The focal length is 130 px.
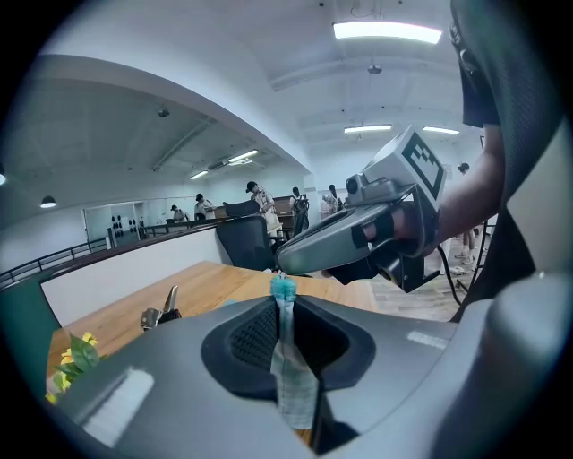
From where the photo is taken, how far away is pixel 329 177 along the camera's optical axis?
4.242 meters

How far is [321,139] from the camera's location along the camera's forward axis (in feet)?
12.575

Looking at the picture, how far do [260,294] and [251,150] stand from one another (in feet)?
15.230

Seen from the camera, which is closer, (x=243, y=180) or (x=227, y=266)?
(x=227, y=266)

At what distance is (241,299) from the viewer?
0.454 metres

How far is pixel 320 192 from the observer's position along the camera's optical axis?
175.04 inches

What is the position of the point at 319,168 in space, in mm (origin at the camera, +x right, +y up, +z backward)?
(1129, 2064, -4273)

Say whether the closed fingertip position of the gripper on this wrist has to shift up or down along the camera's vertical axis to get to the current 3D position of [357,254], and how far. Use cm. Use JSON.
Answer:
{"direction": "up", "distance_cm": 3.2}

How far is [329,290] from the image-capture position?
18.59 inches

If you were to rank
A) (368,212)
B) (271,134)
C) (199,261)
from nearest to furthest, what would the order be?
(368,212) < (199,261) < (271,134)

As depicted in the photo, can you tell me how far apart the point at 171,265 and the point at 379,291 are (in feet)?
6.791

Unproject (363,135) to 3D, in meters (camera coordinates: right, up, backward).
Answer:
(2.326, 2.808, -3.253)

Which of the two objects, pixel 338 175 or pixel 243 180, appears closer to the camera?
pixel 338 175

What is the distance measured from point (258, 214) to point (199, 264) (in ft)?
2.327

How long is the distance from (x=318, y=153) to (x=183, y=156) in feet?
15.570

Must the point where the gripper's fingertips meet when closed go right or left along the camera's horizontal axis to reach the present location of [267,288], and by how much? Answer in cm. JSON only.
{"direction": "left", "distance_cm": 8.5}

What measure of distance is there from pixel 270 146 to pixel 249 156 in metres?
2.805

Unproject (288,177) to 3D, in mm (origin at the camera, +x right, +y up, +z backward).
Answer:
(101, 1846, -4701)

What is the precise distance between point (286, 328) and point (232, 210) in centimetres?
103.3

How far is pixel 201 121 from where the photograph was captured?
2359mm

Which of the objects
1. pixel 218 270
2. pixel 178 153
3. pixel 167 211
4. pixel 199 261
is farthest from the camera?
pixel 167 211

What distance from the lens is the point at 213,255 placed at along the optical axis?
926 millimetres

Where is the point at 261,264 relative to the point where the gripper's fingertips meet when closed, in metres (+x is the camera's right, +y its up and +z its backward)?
(-0.225, -0.265, -1.068)

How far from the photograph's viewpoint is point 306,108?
7.953 ft

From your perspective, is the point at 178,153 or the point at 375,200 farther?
the point at 178,153

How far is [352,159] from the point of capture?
3813mm

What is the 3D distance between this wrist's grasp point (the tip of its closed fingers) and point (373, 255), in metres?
0.109
